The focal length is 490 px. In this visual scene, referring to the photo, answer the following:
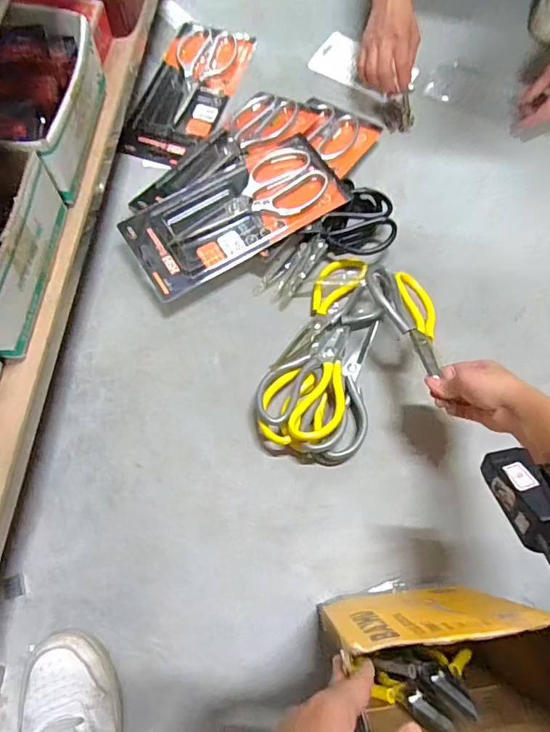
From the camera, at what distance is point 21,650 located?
507 millimetres

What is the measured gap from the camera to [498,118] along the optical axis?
74.4cm

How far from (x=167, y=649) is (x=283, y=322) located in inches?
15.59

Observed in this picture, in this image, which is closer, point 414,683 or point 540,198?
point 414,683

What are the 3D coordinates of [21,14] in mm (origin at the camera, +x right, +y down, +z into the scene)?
(-257, -357, 497)

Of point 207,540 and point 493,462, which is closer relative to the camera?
point 493,462

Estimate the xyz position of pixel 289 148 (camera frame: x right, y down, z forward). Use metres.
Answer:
(0.019, -0.295, 0.664)

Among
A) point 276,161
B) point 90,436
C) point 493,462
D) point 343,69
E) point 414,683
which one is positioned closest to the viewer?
point 493,462

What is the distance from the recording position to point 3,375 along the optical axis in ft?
1.594

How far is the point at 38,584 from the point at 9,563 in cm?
4.2

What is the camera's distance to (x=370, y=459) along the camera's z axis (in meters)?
0.584

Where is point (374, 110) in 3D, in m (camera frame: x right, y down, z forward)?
(0.148, -0.381, 0.731)

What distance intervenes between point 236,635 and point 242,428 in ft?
0.722

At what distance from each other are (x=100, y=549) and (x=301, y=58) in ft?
2.512

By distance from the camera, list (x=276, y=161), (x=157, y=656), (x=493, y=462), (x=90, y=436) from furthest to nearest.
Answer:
(x=276, y=161) > (x=90, y=436) > (x=157, y=656) > (x=493, y=462)

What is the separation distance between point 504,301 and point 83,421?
558 millimetres

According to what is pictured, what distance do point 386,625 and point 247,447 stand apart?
0.869 feet

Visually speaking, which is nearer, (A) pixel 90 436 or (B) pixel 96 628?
(B) pixel 96 628

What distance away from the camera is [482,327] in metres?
0.640

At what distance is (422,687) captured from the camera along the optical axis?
0.389 m

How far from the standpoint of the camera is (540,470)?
0.344 meters

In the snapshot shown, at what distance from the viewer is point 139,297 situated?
25.21 inches

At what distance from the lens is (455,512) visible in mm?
561
